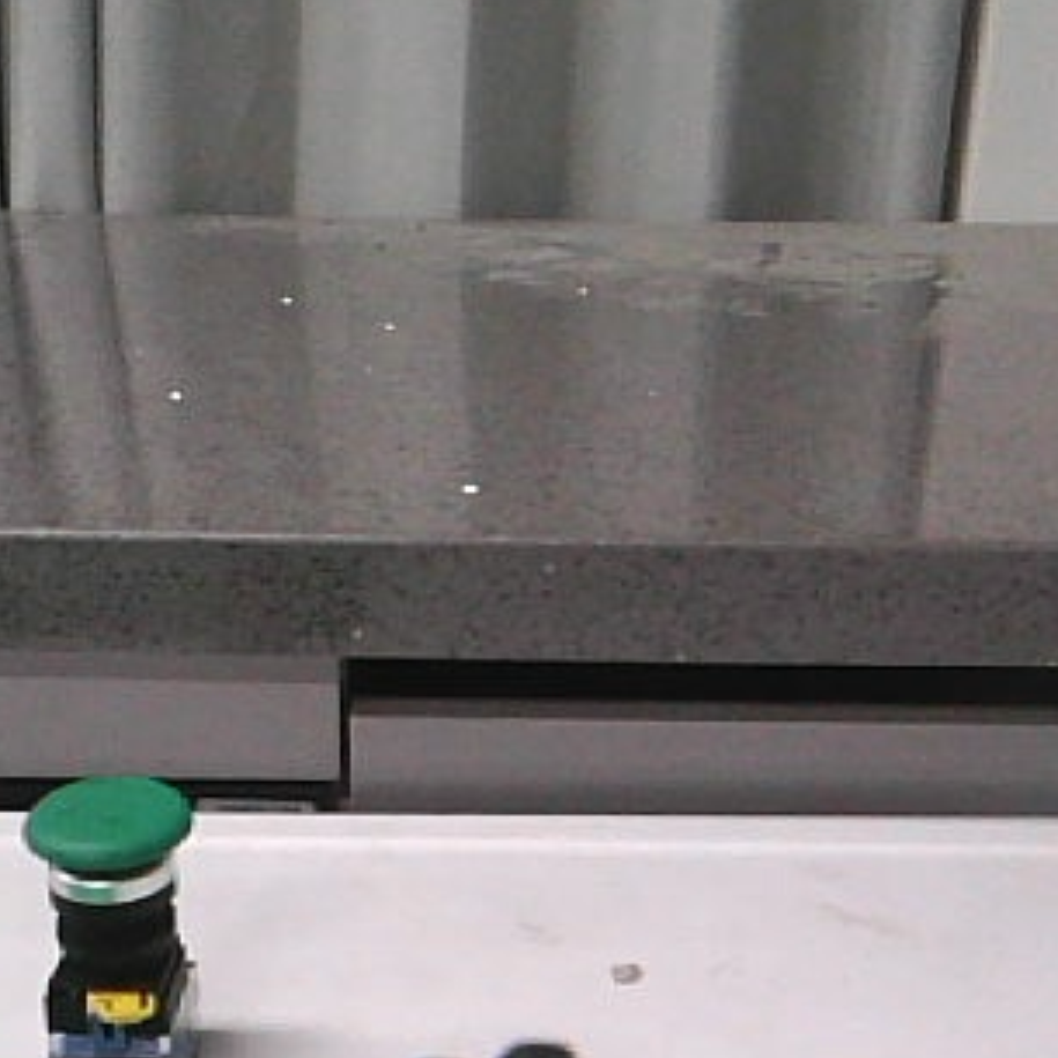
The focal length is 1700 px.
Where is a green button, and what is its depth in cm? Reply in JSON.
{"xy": [102, 827], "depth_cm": 39.4}
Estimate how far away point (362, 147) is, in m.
1.10
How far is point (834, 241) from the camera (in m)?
1.02
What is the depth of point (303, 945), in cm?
49.2
